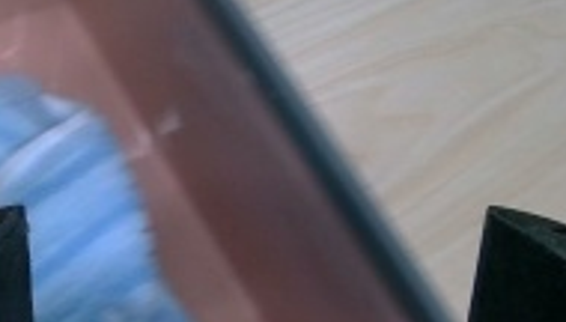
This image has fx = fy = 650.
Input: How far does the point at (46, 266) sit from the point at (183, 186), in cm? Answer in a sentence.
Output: The point at (183, 186) and the point at (46, 266) are 8.8 centimeters apart.
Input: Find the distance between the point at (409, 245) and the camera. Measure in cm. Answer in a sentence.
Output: Measured from the camera, the point at (409, 245) is 26.8 centimeters away.
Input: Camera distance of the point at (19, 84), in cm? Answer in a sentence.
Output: The camera is separated from the point at (19, 84) by 19.8 centimeters.
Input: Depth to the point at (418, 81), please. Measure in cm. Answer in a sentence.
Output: Relative to the camera, the point at (418, 81) sits at a depth of 30.2 centimeters.
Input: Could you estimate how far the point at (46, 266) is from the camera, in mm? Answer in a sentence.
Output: Along the camera's viewing axis, the point at (46, 266) is 162 millimeters out.
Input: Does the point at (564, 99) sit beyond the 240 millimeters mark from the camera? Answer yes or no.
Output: yes
